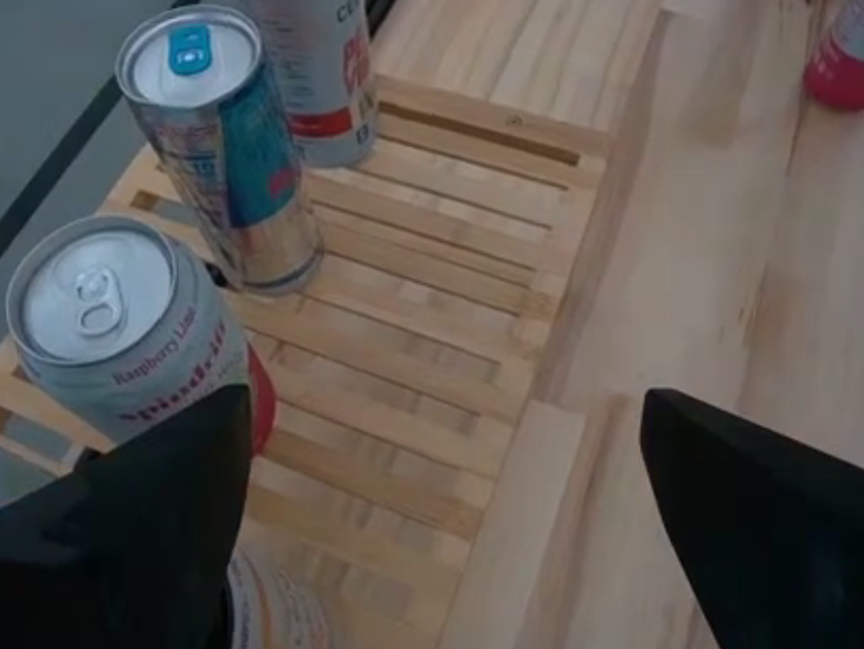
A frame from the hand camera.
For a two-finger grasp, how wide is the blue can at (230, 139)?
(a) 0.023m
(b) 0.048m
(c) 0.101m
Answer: (b)
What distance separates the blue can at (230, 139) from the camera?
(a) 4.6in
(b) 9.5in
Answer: (b)
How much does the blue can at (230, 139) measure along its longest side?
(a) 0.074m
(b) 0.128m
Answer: (b)
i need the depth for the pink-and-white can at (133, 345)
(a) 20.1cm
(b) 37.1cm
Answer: (a)
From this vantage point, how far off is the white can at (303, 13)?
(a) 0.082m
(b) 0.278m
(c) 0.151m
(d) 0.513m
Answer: (b)
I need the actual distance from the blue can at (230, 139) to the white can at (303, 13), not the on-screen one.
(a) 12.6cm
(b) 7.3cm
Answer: (b)
